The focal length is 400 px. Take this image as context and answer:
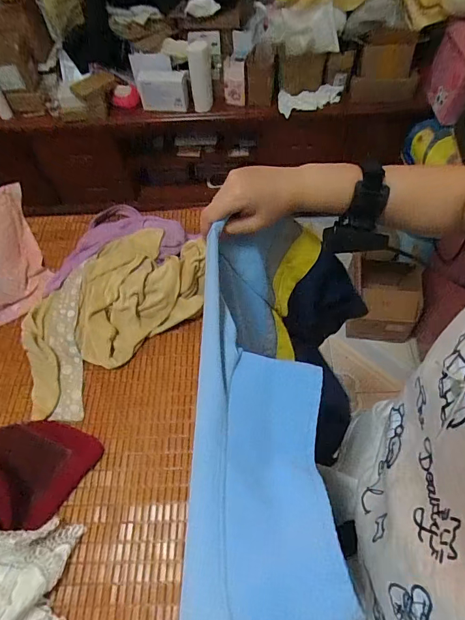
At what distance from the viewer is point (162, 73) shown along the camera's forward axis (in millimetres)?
1440

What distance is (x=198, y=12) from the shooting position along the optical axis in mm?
1338

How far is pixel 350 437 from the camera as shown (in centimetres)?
55.4

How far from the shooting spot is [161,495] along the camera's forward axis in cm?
81.3

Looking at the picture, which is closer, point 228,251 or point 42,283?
point 228,251

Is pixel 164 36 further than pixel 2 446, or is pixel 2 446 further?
pixel 164 36

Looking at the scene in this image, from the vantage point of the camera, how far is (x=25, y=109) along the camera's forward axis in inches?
58.19

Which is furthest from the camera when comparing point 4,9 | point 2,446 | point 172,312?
point 4,9

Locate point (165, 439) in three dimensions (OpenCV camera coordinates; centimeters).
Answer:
(-14.4, 27.7, 86.0)

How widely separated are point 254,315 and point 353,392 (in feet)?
3.531

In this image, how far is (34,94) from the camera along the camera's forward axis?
4.771 ft

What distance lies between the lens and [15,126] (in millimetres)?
1530

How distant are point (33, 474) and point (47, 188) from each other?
1.386 m

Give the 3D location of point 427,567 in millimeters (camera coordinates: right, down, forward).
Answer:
(116, 153, 236)

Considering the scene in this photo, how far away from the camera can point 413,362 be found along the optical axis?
4.852 feet

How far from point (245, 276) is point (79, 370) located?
646mm

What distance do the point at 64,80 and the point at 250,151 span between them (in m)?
0.751

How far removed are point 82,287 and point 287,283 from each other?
675 millimetres

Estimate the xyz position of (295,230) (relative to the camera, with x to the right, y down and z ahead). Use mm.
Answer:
(77, -97, 483)

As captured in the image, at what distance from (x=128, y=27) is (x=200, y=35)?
0.802 feet

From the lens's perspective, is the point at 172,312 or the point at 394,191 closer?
the point at 394,191

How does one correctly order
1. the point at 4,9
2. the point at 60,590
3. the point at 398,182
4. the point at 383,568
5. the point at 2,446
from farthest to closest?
1. the point at 4,9
2. the point at 2,446
3. the point at 60,590
4. the point at 398,182
5. the point at 383,568

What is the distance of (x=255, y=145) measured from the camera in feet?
5.387
